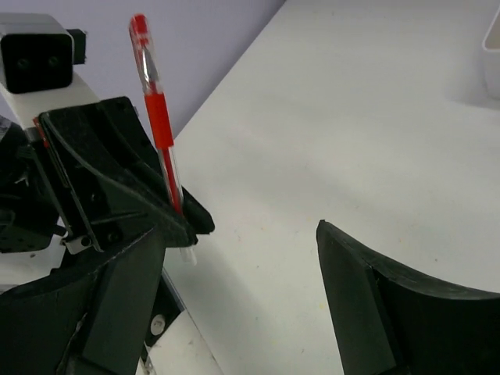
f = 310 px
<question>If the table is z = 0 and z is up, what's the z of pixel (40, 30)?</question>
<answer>325mm</answer>
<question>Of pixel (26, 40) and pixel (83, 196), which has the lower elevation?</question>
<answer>pixel (83, 196)</answer>
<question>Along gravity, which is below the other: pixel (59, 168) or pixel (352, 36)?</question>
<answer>pixel (352, 36)</answer>
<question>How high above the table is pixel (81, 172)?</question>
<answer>266mm</answer>
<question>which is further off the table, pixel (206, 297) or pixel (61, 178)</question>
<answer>pixel (61, 178)</answer>
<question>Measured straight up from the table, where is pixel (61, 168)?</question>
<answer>275mm</answer>
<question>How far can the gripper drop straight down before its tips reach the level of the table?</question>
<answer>226mm</answer>
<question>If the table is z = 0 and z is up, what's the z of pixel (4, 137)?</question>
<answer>300mm</answer>
